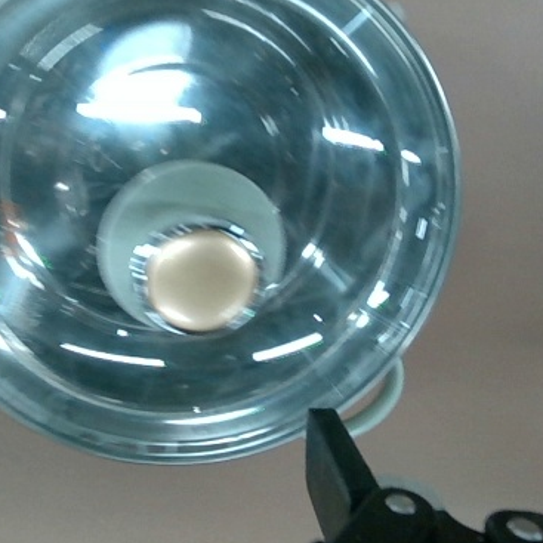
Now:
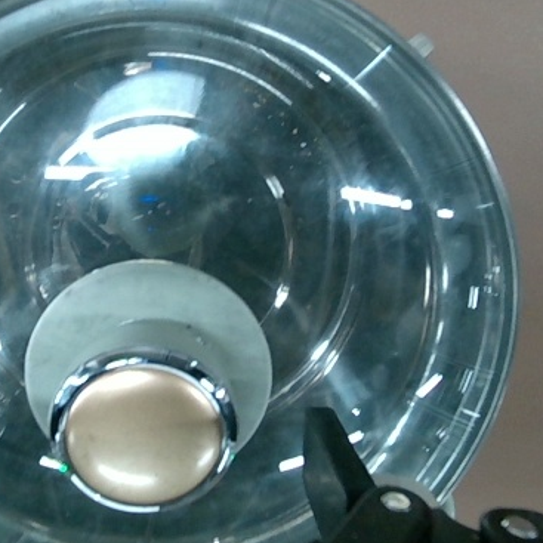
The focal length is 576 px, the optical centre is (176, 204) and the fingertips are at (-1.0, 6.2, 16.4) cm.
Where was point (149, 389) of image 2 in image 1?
[207, 246]
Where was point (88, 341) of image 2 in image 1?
[154, 219]
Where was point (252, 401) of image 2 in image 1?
[269, 269]
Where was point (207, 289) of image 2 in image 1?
[240, 183]
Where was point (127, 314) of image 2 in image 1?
[183, 200]
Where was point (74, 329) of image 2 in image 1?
[142, 211]
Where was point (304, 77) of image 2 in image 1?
[298, 33]
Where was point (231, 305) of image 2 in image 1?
[255, 196]
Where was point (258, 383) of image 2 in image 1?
[273, 255]
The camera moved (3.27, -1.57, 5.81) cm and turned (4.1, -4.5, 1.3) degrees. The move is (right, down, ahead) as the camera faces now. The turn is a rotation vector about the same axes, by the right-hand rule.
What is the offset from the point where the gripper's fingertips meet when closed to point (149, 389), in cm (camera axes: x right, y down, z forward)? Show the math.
In image 1: (207, 246)
Lens distortion: small
Without the rotation = (207, 246) rotated by (-4.1, 4.5, -1.3) degrees = (255, 287)
Shift in x = 255 - 149 = 106 px
Pixels from centre = 255 - 176 = 79 px
Depth = (focal length * move right - pixels from centre * move ahead) / shift = (576 * 3.27 - 79 * 5.81) / 106 = (1883.52 - 458.99) / 106 = 1424.53 / 106 = 13.4 cm
Right of the camera = (x - centre x) * depth / focal length = (149 - 176) * 13.4 / 576 = -0.6 cm
Down from the camera = (y - centre y) * depth / focal length = (389 - 204) * 13.4 / 576 = 4.3 cm
From the fingertips = (right, down, depth) - fingertips = (-0.6, 4.3, 13.4) - (-1.0, 6.2, 16.4) = (0.4, -1.9, -3.0) cm
Is that point where the fingertips would close? no
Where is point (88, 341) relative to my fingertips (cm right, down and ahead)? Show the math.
In image 1: (154, 219)
Lens distortion: small
Without the rotation = (154, 219) rotated by (-4.1, 4.5, -1.3) degrees = (200, 260)
Shift in x = 200 - 88 = 112 px
Pixels from centre = 200 - 176 = 24 px
Depth = (focal length * move right - pixels from centre * move ahead) / shift = (576 * 3.27 - 24 * 5.81) / 112 = (1883.52 - 139.44) / 112 = 1744.08 / 112 = 15.6 cm
Right of the camera = (x - centre x) * depth / focal length = (88 - 176) * 15.6 / 576 = -2.4 cm
Down from the camera = (y - centre y) * depth / focal length = (341 - 204) * 15.6 / 576 = 3.7 cm
From the fingertips = (right, down, depth) - fingertips = (-2.4, 3.7, 15.6) - (-1.0, 6.2, 16.4) = (-1.4, -2.5, -0.8) cm
Is that point where the fingertips would close? no
